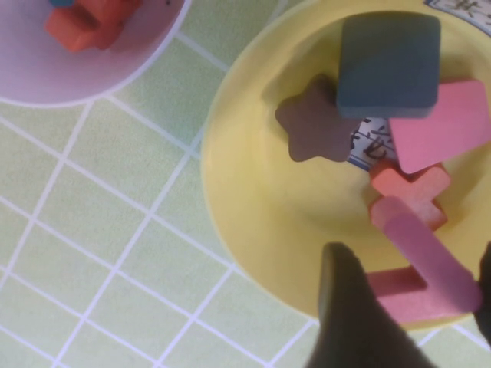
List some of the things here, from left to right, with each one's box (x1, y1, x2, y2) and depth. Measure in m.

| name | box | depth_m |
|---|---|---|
| pink bowl | [0, 0, 191, 107] | 0.175 |
| orange cross block | [45, 0, 141, 51] | 0.160 |
| yellow bowl | [202, 0, 491, 316] | 0.200 |
| brown star block | [275, 75, 361, 162] | 0.180 |
| dark green cube | [337, 12, 441, 118] | 0.161 |
| pink block | [367, 197, 483, 323] | 0.126 |
| orange cross block | [370, 160, 450, 230] | 0.182 |
| pink block | [389, 80, 491, 173] | 0.170 |

